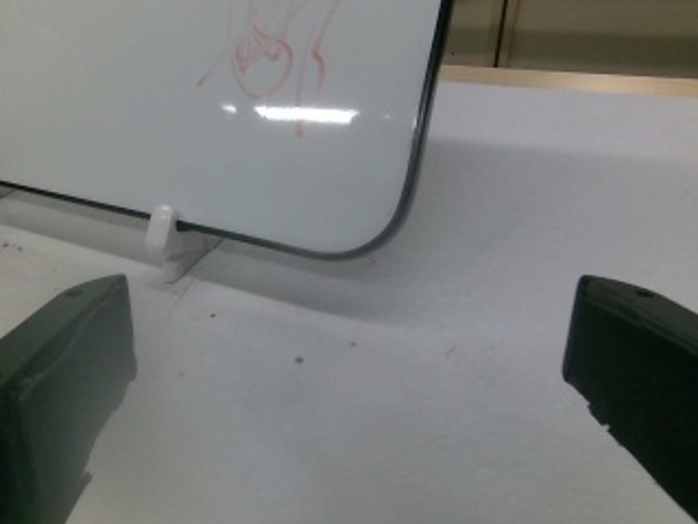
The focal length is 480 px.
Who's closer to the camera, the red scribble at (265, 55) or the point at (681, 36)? The red scribble at (265, 55)
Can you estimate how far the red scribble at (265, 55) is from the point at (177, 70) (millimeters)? About 44 millimeters
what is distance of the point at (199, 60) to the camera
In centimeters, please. About 20.5 centimeters
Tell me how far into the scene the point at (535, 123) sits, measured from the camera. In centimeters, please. About 31.9 centimeters
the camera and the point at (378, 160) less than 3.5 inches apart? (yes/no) No
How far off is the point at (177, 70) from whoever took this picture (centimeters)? About 20.8 centimeters
